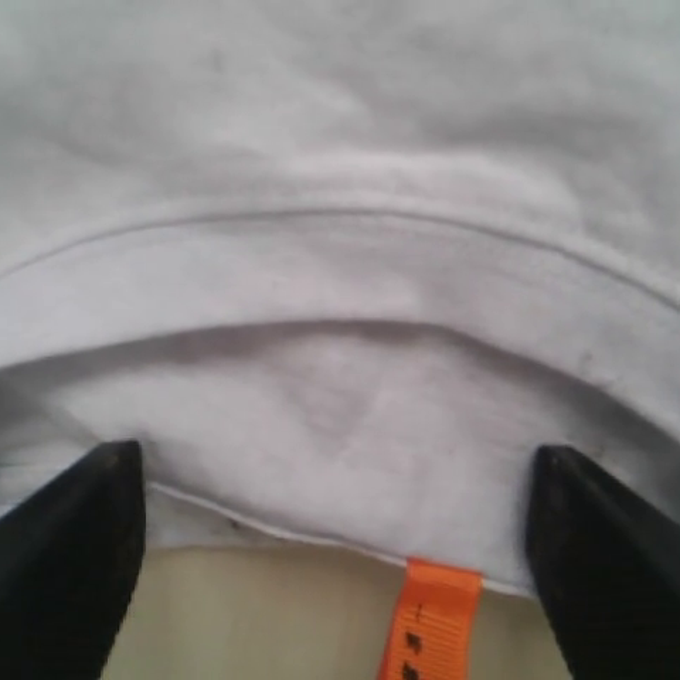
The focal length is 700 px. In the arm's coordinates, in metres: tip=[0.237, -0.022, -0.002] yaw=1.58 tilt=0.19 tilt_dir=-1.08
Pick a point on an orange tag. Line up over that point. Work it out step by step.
Orange tag: pixel (431, 624)
Spot straight below the gripper: (345, 494)
Gap right in the picture ≈ 0.016 m
Gap up in the picture ≈ -0.015 m
Picture right, in the arm's axes = (cos(yaw), sin(yaw)) = (cos(1.58), sin(1.58)) = (-0.009, 1.000)
Picture up, in the arm's axes = (-sin(yaw), cos(yaw)) = (-1.000, -0.009)
Move = gap right × picture right + gap up × picture up = 0.016 × (-0.009, 1.000) + (-0.015) × (-1.000, -0.009) = (0.015, 0.016) m
New position = tip + move = (0.237, -0.022) + (0.015, 0.016) = (0.252, -0.006) m
Length of the move = √(0.015² + 0.016²) = 0.022 m
Lined up before moving (within 0.02 m)? 0.022 ≥ 0.02, so no
